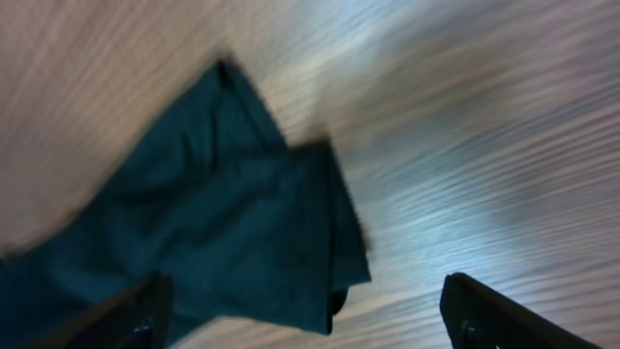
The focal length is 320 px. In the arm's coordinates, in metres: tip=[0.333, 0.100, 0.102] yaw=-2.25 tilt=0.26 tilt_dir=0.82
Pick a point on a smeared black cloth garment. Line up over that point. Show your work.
Smeared black cloth garment: at (220, 211)
Spot straight below the gripper: (354, 160)
Gap right in the image ~ -0.096 m
Gap up in the image ~ -0.050 m
Image right, in the arm's axes = (cos(yaw), sin(yaw)) = (cos(-2.25), sin(-2.25)) = (-0.628, -0.778)
Image up, in the arm's axes = (-sin(yaw), cos(yaw)) = (0.778, -0.628)
Move = gap right * image right + gap up * image up = -0.096 * (-0.628, -0.778) + (-0.050) * (0.778, -0.628) = (0.021, 0.106) m
Goal = tip + move = (0.333, 0.100) + (0.021, 0.106) = (0.354, 0.206) m
Distance to move = sqrt(0.021**2 + 0.106**2) = 0.108 m
Lined up before the move (within 0.02 m)? 0.108 >= 0.02, so no
